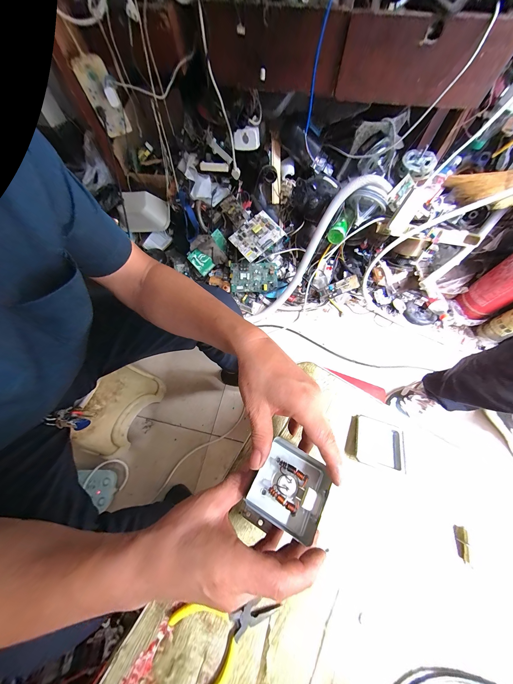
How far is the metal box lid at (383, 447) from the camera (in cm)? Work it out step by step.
Opposite edges: (358, 415), (403, 471)
Real size ~ 11.1 cm
Size in the image = sqrt((403 - 358)**2 + (471 - 415)**2) = 72 px
Focal length ~ 220 px
Depth = focal length * real size / size in the image = 220 * 11.1 / 72 = 33.9 cm
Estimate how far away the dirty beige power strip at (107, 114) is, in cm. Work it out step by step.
Opposite edges: (82, 53), (123, 135)
Real size ~ 28.9 cm
Size in the image = sqrt((123 - 82)**2 + (135 - 53)**2) = 92 px
Depth = focal length * real size / size in the image = 220 * 28.9 / 92 = 69.1 cm
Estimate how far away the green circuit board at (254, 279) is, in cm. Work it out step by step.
Opposite edges: (230, 277), (278, 277)
Real size ~ 21.2 cm
Size in the image = 278 - 230 = 48 px
Depth = focal length * real size / size in the image = 220 * 21.2 / 48 = 97.2 cm
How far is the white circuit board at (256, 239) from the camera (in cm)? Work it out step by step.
Opposite edges: (239, 252), (273, 221)
Real size ~ 19.6 cm
Size in the image = sqrt((273 - 239)**2 + (252 - 221)**2) = 46 px
Depth = focal length * real size / size in the image = 220 * 19.6 / 46 = 93.7 cm
